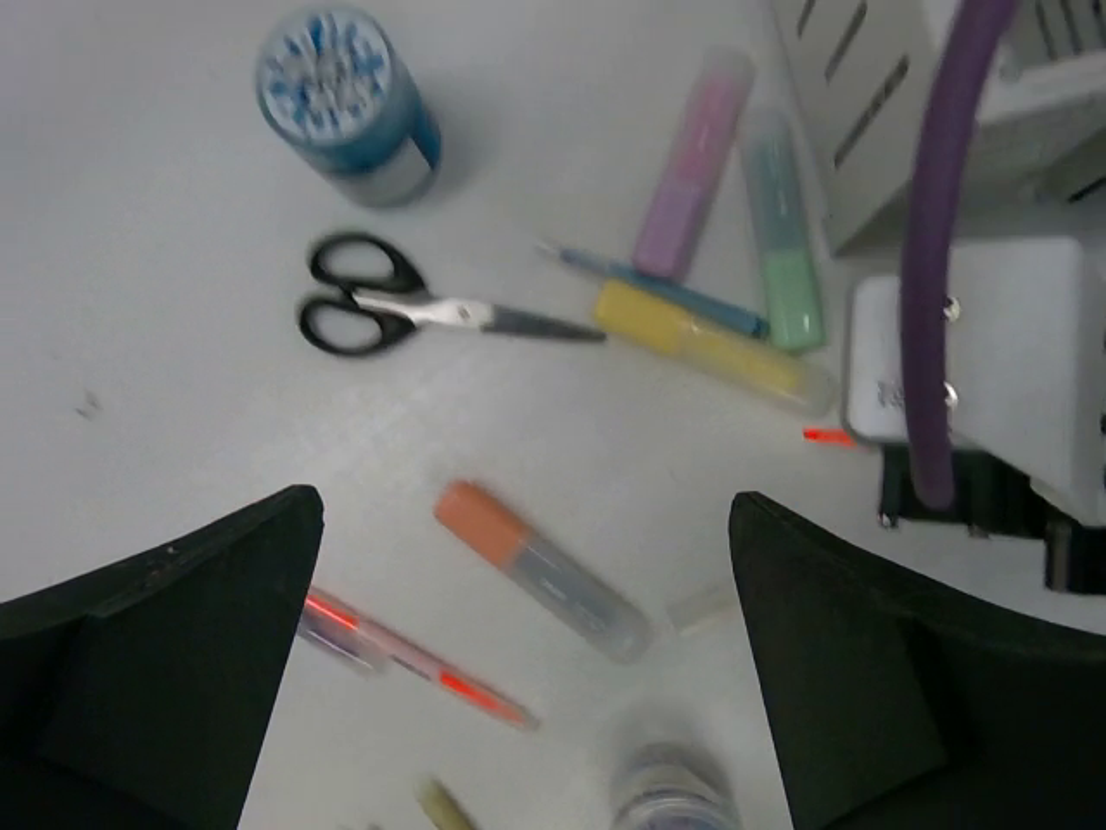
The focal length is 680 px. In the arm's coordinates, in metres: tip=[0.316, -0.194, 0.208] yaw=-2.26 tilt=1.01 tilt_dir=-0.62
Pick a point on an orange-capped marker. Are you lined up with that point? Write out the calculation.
Orange-capped marker: pixel (521, 554)
Where the gripper would land if it went straight down: (577, 507)
Offset right in the image ≈ -0.026 m
Offset up in the image ≈ -0.022 m
Image right, in the arm's axes = (cos(yaw), sin(yaw)) = (cos(-2.26), sin(-2.26)) = (-0.636, -0.772)
Image up, in the arm's axes = (-sin(yaw), cos(yaw)) = (0.772, -0.636)
Move = offset right × image right + offset up × image up = -0.026 × (-0.636, -0.772) + (-0.022) × (0.772, -0.636) = (0.000, 0.034) m
Goal = tip + move = (0.316, -0.194) + (0.000, 0.034) = (0.316, -0.160) m
Length of the move = √(0.000² + 0.034²) = 0.034 m
Lined up (within 0.02 m)? 0.034 ≥ 0.02, so no
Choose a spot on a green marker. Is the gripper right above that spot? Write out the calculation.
Green marker: pixel (794, 286)
Where the gripper would land if it went straight down: (577, 507)
Offset right in the image ≈ 0.101 m
Offset up in the image ≈ 0.101 m
Image right, in the arm's axes = (cos(yaw), sin(yaw)) = (cos(-2.26), sin(-2.26)) = (-0.636, -0.772)
Image up, in the arm's axes = (-sin(yaw), cos(yaw)) = (0.772, -0.636)
Move = offset right × image right + offset up × image up = 0.101 × (-0.636, -0.772) + 0.101 × (0.772, -0.636) = (0.014, -0.142) m
Goal = tip + move = (0.316, -0.194) + (0.014, -0.142) = (0.330, -0.336) m
Length of the move = √(0.014² + (-0.142)²) = 0.143 m
Lined up (within 0.02 m)? 0.143 ≥ 0.02, so no
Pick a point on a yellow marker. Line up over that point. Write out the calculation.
Yellow marker: pixel (692, 338)
Where the gripper would land if it went straight down: (577, 507)
Offset right in the image ≈ 0.054 m
Offset up in the image ≈ 0.079 m
Image right, in the arm's axes = (cos(yaw), sin(yaw)) = (cos(-2.26), sin(-2.26)) = (-0.636, -0.772)
Image up, in the arm's axes = (-sin(yaw), cos(yaw)) = (0.772, -0.636)
Move = offset right × image right + offset up × image up = 0.054 × (-0.636, -0.772) + 0.079 × (0.772, -0.636) = (0.027, -0.092) m
Goal = tip + move = (0.316, -0.194) + (0.027, -0.092) = (0.343, -0.286) m
Length of the move = √(0.027² + (-0.092)²) = 0.096 m
Lined up before the move (within 0.02 m)? 0.096 ≥ 0.02, so no
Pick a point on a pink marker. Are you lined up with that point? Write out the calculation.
Pink marker: pixel (692, 165)
Where the gripper would land if it went straight down: (577, 507)
Offset right in the image ≈ 0.056 m
Offset up in the image ≈ 0.162 m
Image right, in the arm's axes = (cos(yaw), sin(yaw)) = (cos(-2.26), sin(-2.26)) = (-0.636, -0.772)
Image up, in the arm's axes = (-sin(yaw), cos(yaw)) = (0.772, -0.636)
Move = offset right × image right + offset up × image up = 0.056 × (-0.636, -0.772) + 0.162 × (0.772, -0.636) = (0.089, -0.146) m
Goal = tip + move = (0.316, -0.194) + (0.089, -0.146) = (0.405, -0.340) m
Length of the move = √(0.089² + (-0.146)²) = 0.171 m
Lined up (within 0.02 m)? 0.171 ≥ 0.02, so no
